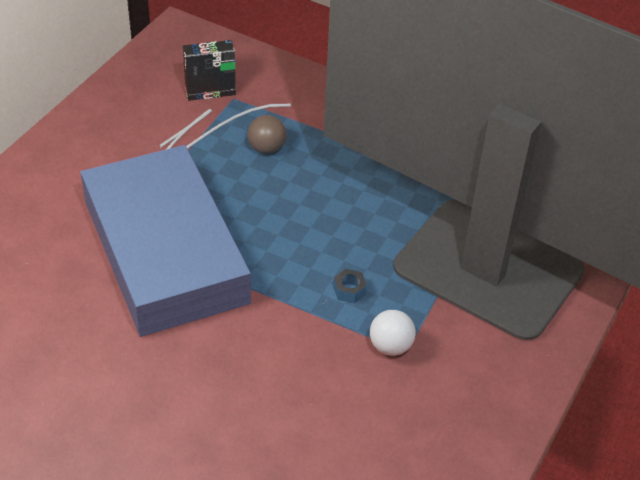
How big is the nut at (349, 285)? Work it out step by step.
Physical span ≈ 4.3 cm
Edge pixels: (333, 283), (366, 288)
Span in the image = sqrt((366 - 333)^2 + (288 - 283)^2) = 33 px
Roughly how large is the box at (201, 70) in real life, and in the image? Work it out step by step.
Physical span ≈ 7.5 cm
Edge pixels: (184, 73), (234, 67)
Span in the image = sqrt((234 - 184)^2 + (73 - 67)^2) = 50 px
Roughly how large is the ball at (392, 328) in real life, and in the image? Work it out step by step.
Physical span ≈ 5.4 cm
Edge pixels: (392, 310), (392, 354)
Span in the image = 354 - 310 = 44 px
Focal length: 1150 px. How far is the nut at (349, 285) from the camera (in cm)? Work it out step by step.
Depth = focal length * physical span / span in the image = 1150 * 4.3 / 33 = 149.8 cm
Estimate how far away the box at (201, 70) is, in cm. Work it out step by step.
Depth = focal length * physical span / span in the image = 1150 * 7.5 / 50 = 172.5 cm
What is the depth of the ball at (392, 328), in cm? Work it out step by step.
Depth = focal length * physical span / span in the image = 1150 * 5.4 / 44 = 141.1 cm
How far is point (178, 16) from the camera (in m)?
1.916
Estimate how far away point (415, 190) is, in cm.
165.2
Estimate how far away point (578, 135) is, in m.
1.319
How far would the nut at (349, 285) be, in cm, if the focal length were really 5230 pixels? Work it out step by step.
Depth = focal length * physical span / span in the image = 5230 * 4.3 / 33 = 681.5 cm
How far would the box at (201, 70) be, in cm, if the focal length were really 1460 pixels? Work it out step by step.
Depth = focal length * physical span / span in the image = 1460 * 7.5 / 50 = 219.0 cm
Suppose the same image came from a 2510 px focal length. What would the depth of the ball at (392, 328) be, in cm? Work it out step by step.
Depth = focal length * physical span / span in the image = 2510 * 5.4 / 44 = 308.0 cm
